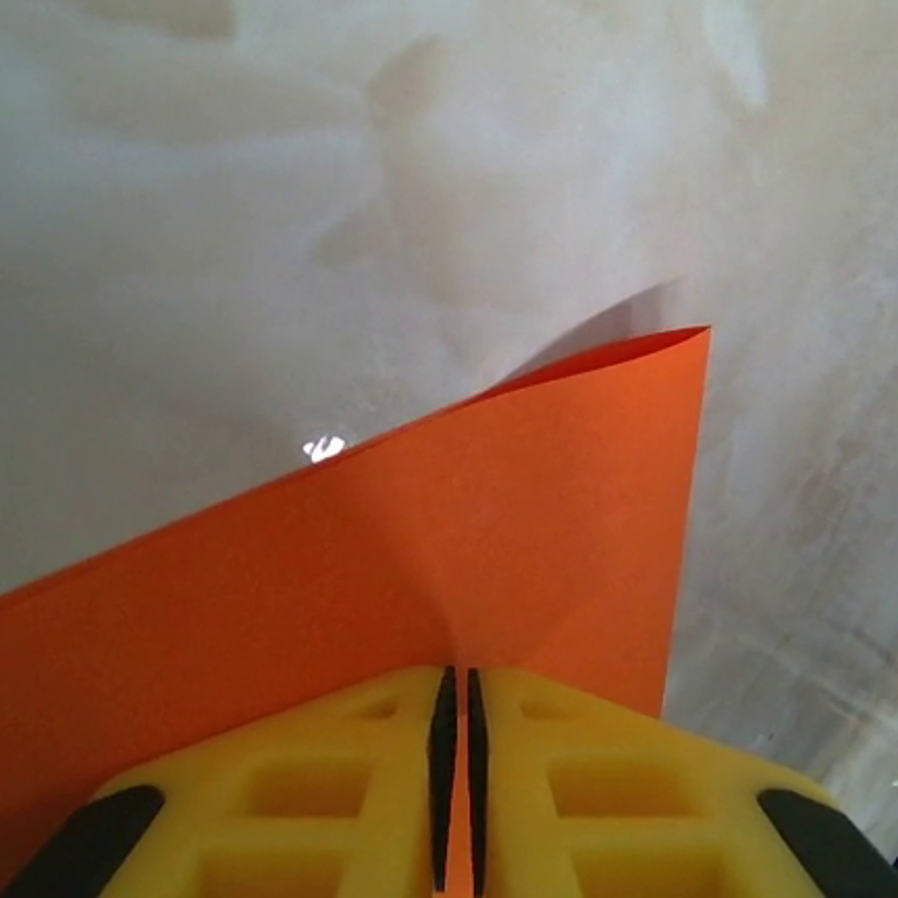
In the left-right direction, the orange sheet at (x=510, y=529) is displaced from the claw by 0.006 meters right.
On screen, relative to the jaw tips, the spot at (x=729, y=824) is lower.
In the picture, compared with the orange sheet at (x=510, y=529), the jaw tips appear lower.
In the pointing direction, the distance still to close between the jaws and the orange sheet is 0.006 meters.
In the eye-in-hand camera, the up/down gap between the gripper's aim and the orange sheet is 0.020 meters up.
